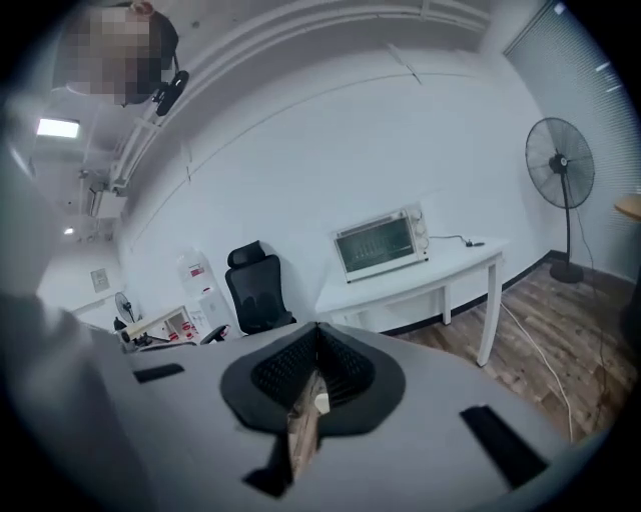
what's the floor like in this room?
it's a brown floor with a wood plank look.
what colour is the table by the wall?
the table is white.
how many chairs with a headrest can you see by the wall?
just one
How far off is the surface at 354,180 from whoever took this picture?
About 1019 millimetres
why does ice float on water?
ice is less dense than liquid water, because water expands when it freezes.
How far does the toaster oven @ 382,243 lie from the point of view of this shot?
About 627 millimetres
Tell me how far into the scene the surface at 265,153 sits, measured from the camera.
About 1093 millimetres
